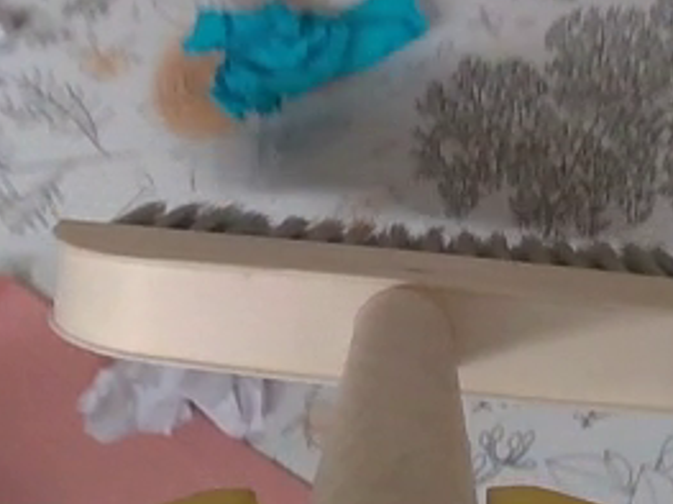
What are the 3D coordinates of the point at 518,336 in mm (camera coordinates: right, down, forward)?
(36, 16, 201)

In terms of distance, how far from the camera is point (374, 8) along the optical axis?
34.2 centimetres

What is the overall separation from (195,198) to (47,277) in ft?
0.194

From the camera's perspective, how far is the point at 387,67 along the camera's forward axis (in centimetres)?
35.0

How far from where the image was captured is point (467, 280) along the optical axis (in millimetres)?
200

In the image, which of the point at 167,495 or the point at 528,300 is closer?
the point at 528,300

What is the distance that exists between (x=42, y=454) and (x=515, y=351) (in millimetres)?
195

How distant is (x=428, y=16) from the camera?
353 millimetres

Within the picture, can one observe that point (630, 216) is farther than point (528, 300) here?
Yes

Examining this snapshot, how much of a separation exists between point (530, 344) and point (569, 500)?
114mm

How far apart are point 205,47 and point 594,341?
18.5 cm

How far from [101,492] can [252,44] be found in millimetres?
154

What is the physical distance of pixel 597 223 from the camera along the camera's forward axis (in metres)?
0.322

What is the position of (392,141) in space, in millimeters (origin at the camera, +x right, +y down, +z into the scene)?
(19, -38, 343)

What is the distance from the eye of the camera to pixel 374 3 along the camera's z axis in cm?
34.2

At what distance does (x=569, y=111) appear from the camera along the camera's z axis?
33.3cm

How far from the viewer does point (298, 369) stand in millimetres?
206

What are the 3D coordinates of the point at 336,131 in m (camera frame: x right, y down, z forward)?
(0.000, -0.042, 0.348)

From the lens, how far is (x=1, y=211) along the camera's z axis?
0.364 m

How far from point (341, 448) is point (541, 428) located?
205 millimetres
